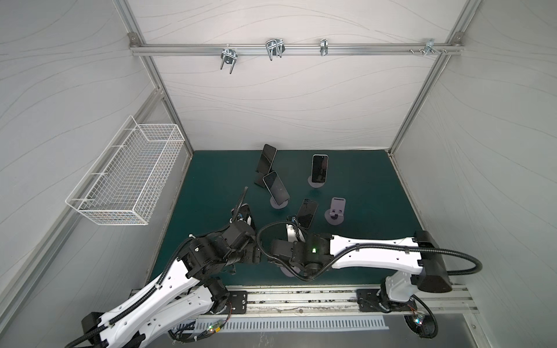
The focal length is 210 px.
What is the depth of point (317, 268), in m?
0.461
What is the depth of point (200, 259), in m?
0.471
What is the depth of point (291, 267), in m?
0.508
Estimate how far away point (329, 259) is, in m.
0.465
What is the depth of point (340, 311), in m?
0.747
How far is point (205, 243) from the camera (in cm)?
50.2
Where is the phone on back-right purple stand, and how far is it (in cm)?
(319, 174), 103.7 cm
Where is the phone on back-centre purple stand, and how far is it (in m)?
(272, 180), 0.948 m
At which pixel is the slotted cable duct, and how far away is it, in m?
(299, 322), 0.720 m
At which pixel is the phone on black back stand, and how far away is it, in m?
(266, 156), 1.387 m
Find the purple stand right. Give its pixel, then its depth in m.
(335, 215), 0.919 m
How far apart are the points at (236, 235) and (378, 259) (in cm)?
32.4
